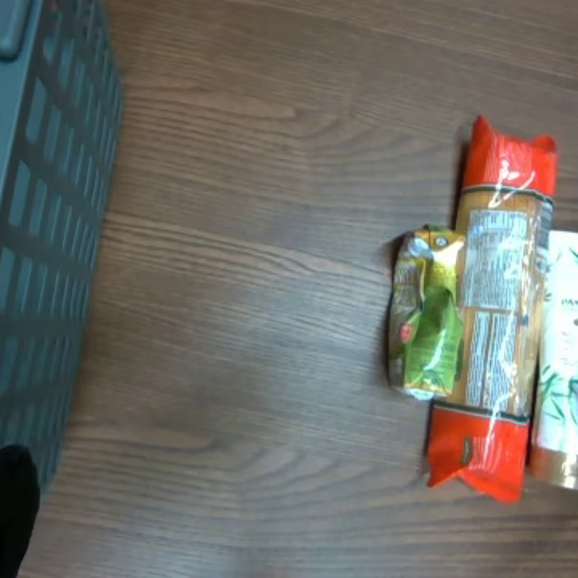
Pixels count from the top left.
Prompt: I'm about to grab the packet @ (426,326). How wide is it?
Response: 5.4 centimeters

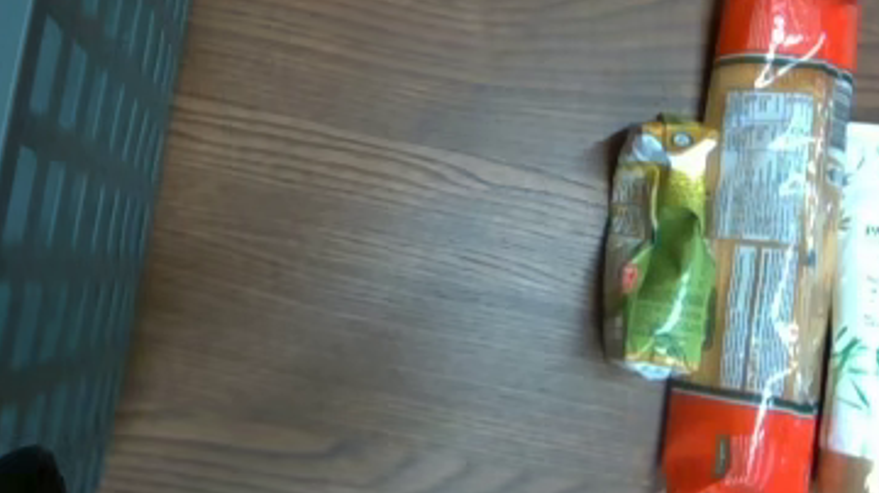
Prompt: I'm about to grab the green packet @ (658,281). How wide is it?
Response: 5.5 centimeters

